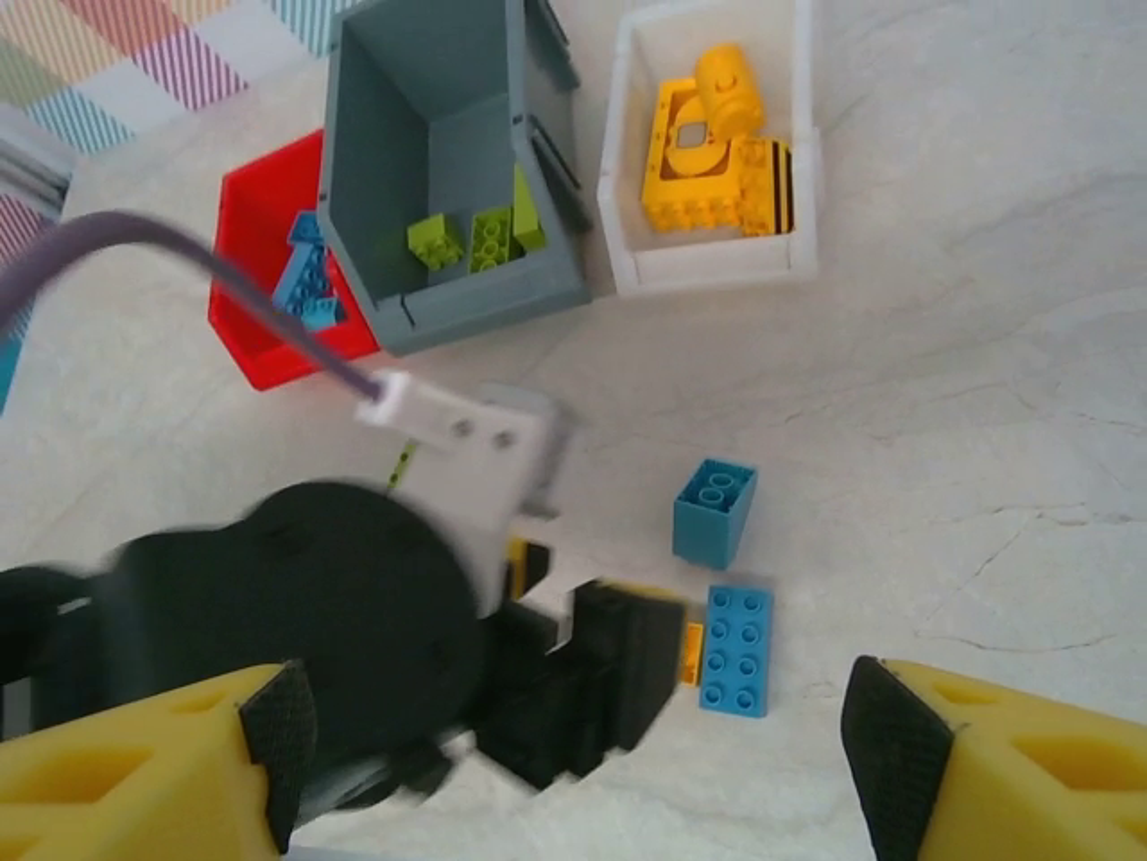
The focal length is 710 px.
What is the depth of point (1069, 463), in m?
0.35
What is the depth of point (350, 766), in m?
0.13
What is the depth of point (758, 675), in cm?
35.4
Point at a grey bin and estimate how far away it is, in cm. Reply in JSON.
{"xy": [448, 90], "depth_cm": 57.9}
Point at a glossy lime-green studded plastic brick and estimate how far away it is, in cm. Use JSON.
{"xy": [432, 241], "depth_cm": 52.3}
